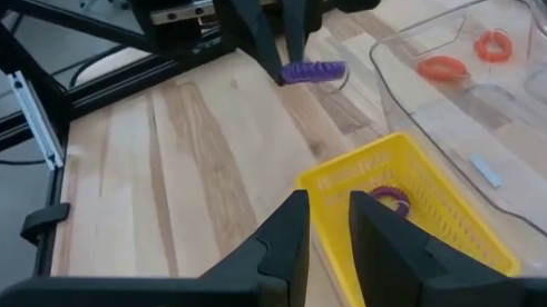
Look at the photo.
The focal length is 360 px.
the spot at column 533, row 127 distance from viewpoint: 35.7 cm
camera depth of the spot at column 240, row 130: 48.2 cm
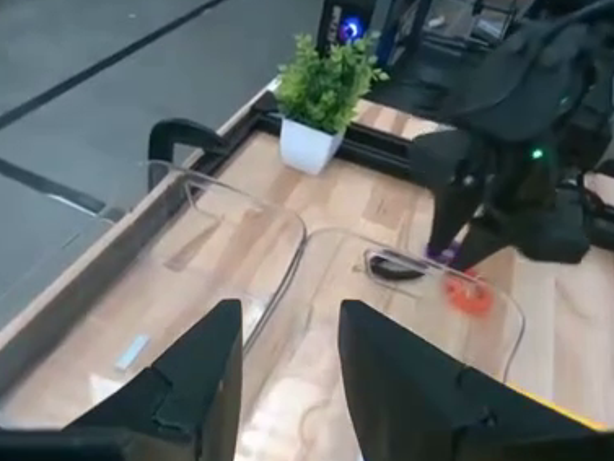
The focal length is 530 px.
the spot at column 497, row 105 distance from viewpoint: 37.8 cm
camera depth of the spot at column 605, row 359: 53.3 cm
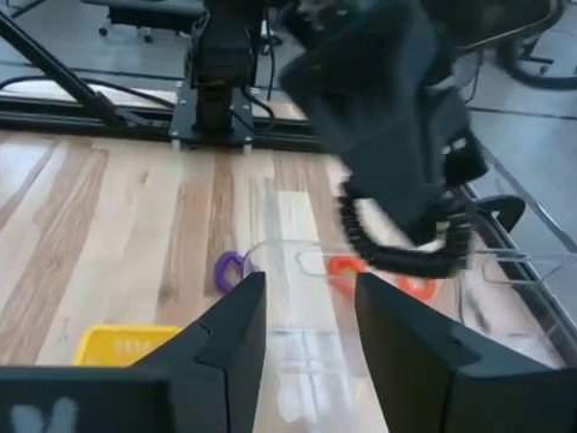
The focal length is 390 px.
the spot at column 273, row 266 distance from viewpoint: 42.8 cm
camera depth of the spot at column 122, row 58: 299.1 cm
